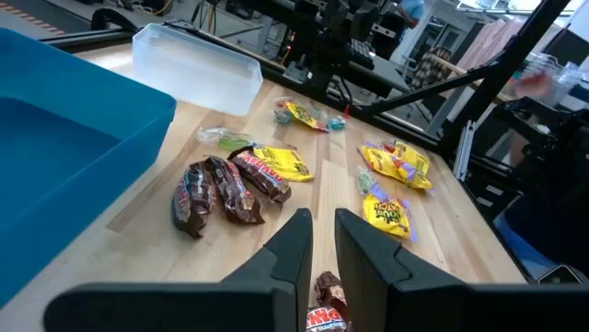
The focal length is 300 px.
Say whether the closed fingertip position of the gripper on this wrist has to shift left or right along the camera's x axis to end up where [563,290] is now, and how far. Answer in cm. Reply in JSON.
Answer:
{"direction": "right", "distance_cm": 2.1}

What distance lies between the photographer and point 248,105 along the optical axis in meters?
0.476

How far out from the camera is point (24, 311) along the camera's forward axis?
0.555 ft

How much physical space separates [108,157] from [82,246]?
0.070m

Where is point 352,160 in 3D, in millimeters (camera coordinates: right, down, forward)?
(97, -15, 519)

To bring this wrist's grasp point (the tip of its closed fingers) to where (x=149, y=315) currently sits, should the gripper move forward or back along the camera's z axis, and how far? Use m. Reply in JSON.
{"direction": "back", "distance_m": 0.073}

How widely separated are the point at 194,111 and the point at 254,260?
408 mm

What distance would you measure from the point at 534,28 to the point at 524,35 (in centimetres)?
2.0

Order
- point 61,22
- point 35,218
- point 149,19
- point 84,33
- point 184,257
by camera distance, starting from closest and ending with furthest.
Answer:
point 35,218, point 184,257, point 84,33, point 61,22, point 149,19

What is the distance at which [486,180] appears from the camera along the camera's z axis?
75.9 centimetres

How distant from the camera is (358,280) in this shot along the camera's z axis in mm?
78

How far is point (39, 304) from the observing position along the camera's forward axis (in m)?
0.174

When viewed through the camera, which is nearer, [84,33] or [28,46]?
[28,46]

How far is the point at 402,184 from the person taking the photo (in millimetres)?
511

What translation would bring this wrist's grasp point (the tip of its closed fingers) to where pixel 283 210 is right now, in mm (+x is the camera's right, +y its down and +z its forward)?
(-25, 28, 224)

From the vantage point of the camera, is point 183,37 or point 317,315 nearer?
point 317,315

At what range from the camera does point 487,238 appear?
1.557 feet

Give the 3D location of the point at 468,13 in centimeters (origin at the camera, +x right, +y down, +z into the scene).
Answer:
(226.2, -204.2, 388.2)

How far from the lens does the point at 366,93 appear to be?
1.075 m

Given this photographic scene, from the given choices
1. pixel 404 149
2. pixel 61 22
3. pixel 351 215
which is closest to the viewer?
pixel 351 215

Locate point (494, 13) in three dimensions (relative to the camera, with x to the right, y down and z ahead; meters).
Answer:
(2.558, -2.008, 3.815)

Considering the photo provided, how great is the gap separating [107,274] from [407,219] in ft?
1.114

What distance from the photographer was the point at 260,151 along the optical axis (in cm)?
40.1

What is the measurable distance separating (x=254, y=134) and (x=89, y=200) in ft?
0.894

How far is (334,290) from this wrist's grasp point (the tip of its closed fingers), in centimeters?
16.3

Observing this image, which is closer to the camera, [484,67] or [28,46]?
[28,46]

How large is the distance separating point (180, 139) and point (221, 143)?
0.163 ft
